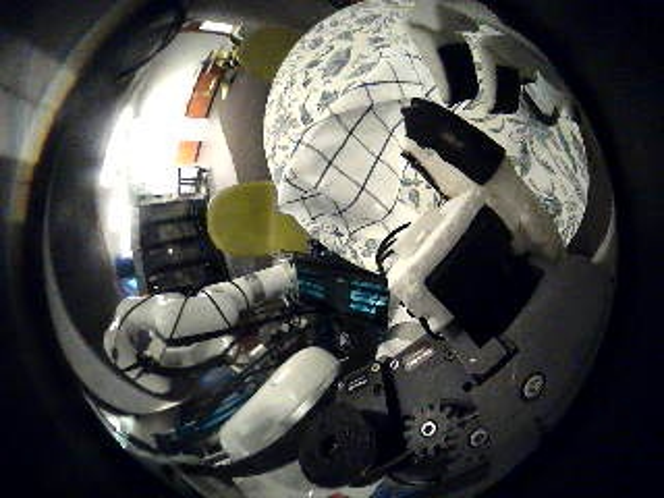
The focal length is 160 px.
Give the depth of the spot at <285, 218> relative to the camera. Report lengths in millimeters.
Around 993 millimeters.

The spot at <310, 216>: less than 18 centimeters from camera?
no

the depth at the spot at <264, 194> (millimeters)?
Somewhere near 945 millimeters.

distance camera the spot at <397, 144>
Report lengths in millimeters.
Its depth is about 219 millimeters.

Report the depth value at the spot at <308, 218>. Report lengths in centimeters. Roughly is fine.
Looks like 29 centimeters.

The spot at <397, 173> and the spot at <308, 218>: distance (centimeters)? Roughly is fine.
Approximately 17 centimeters.

